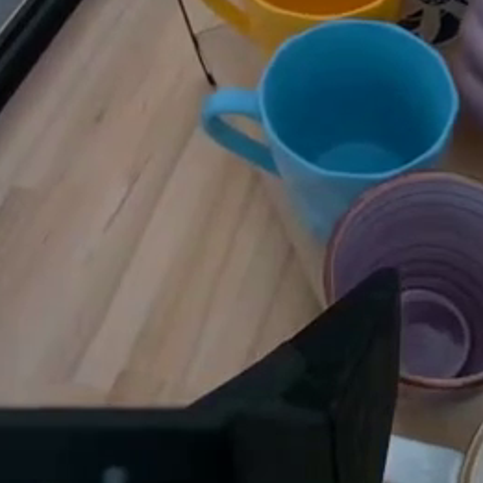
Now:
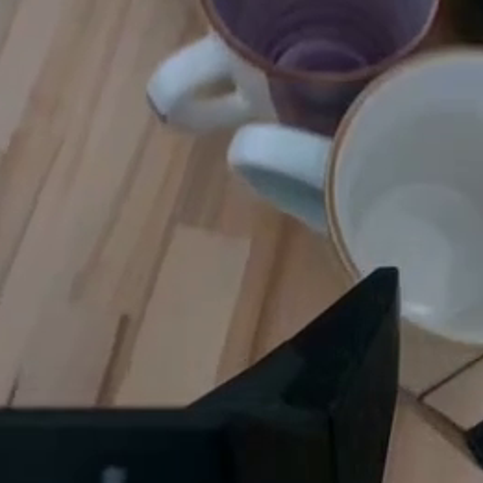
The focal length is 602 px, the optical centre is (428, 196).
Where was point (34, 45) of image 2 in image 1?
[145, 286]
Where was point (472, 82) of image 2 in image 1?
out of view
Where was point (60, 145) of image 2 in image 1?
[160, 387]
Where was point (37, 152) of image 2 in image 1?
[139, 395]
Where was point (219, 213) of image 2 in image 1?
hidden
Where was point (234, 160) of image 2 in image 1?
hidden
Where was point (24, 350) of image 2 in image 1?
out of view
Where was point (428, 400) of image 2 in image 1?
out of view
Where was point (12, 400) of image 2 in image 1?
out of view
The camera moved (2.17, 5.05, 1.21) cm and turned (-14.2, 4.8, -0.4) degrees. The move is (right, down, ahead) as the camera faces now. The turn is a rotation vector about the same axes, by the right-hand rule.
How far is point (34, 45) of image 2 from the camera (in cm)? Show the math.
Same point in image 1: (145, 286)
Lens distortion: too large to triangulate
Depth by eye ≈ 33.5 cm
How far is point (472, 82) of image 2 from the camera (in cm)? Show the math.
Same point in image 1: out of view, so can't triangulate
Depth by eye ≈ 19.8 cm
